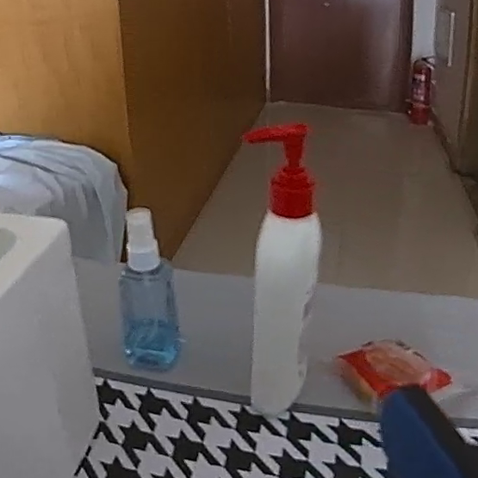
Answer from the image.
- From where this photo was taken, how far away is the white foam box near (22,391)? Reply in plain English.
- Depth: 0.247 m.
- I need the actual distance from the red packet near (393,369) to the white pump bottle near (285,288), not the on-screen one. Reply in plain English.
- About 0.123 m.
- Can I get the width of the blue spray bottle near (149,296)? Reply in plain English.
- I'd estimate 0.040 m.
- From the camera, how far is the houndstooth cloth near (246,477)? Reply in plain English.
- Roughly 0.306 m from the viewpoint.
